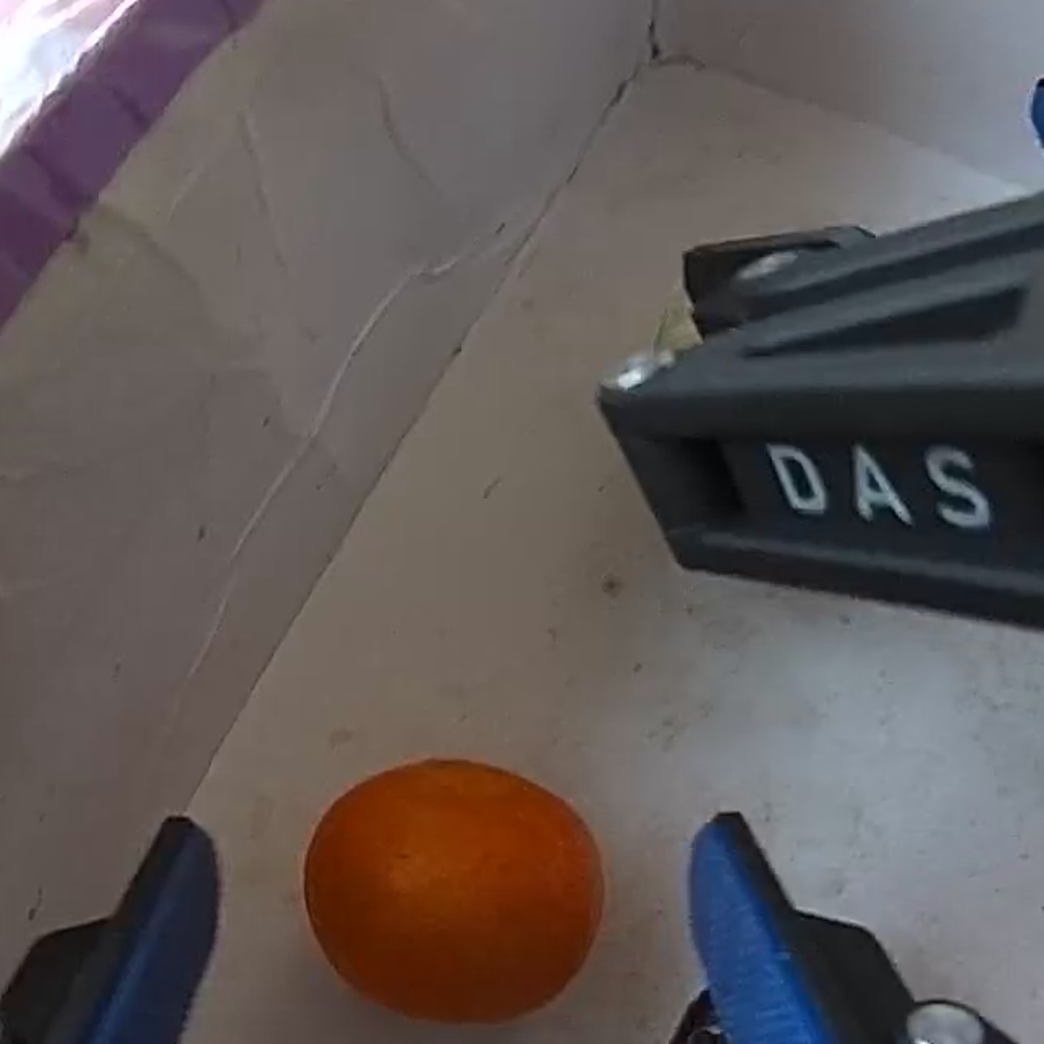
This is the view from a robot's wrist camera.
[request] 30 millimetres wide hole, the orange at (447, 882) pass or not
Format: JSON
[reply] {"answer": false}
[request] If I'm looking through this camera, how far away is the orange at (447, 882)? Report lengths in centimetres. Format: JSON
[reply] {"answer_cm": 12.9}
